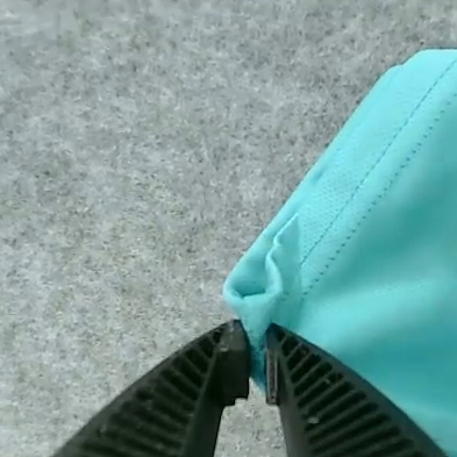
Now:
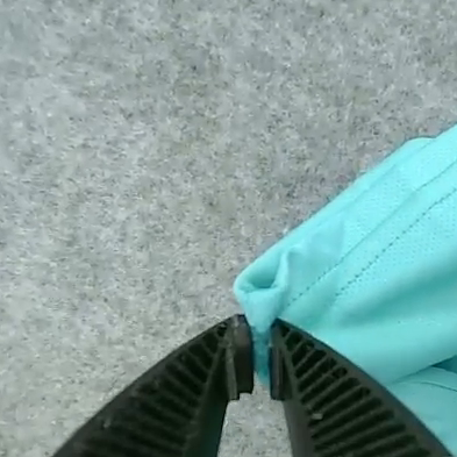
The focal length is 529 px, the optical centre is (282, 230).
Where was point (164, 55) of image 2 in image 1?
[16, 173]
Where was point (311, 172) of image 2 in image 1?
[199, 221]
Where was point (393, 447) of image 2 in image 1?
on the gripper
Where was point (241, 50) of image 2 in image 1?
[80, 137]
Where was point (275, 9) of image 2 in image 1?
[90, 84]
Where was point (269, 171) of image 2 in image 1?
[160, 237]
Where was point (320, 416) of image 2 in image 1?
on the gripper
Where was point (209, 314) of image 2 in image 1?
hidden
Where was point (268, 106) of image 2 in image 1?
[129, 177]
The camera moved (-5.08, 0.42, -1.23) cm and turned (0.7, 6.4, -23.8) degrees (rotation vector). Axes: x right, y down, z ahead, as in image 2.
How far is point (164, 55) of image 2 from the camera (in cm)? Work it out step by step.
Same point in image 1: (16, 173)
Lens distortion: small
Corrected for the turn = (16, 173) rotated by (-0.7, -6.4, 23.8) degrees = (-12, 55)
Parallax in x = -12 - 164 = -176 px
Pixels from centre = -12 - 282 = -294 px
Depth = (focal length × move right - pixels from centre × move ahead) / parallax = (529 × (-5.08) - (-294) × (-1.23)) / (-176) = (-2687.32 - 361.62) / (-176) = -3048.94 / (-176) = 17.3 cm
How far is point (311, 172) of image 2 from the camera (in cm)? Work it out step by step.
Same point in image 1: (199, 221)
Lens distortion: small
Corrected for the turn = (199, 221) rotated by (-0.7, -6.4, 23.8) degrees = (149, 181)
Parallax in x = 149 - 311 = -162 px
Pixels from centre = 149 - 282 = -133 px
Depth = (focal length × move right - pixels from centre × move ahead) / parallax = (529 × (-5.08) - (-133) × (-1.23)) / (-162) = (-2687.32 - 163.59) / (-162) = -2850.91 / (-162) = 17.6 cm
